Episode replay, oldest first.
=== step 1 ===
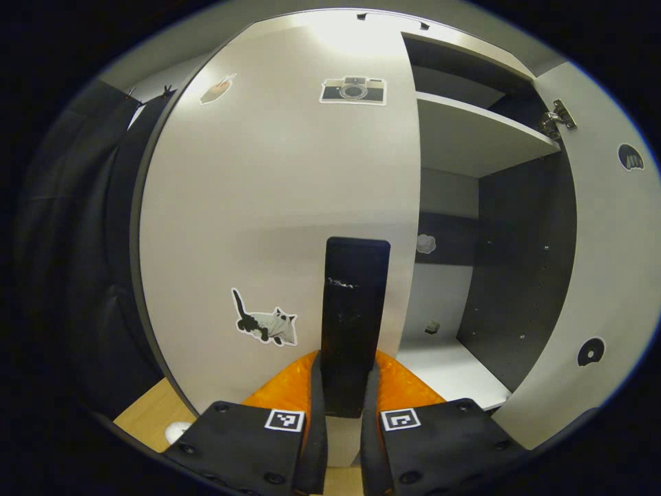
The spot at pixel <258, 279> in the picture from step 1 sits 0.153m from the camera.
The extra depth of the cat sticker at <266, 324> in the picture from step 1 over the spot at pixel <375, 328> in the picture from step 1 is 0.048m.
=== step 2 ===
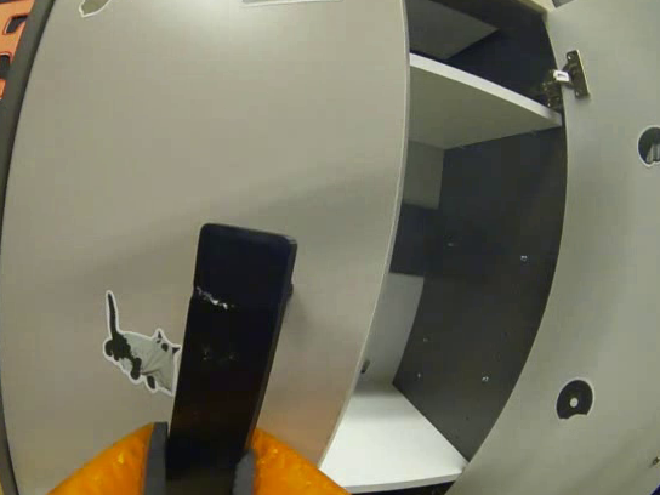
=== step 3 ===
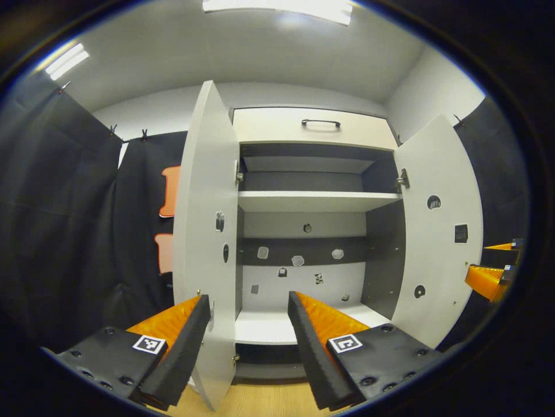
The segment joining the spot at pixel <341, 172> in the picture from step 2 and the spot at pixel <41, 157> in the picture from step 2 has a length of 0.156m.
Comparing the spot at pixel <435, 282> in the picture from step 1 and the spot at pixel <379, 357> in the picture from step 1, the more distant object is the spot at pixel <435, 282> in the picture from step 1.
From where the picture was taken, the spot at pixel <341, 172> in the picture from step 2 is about 0.154m away.
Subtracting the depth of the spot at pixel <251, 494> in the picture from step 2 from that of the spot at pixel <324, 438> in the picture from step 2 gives 0.074m.
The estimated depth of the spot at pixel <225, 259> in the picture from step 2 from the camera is 0.103m.
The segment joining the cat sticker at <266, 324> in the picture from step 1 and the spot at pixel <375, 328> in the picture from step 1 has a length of 0.090m.
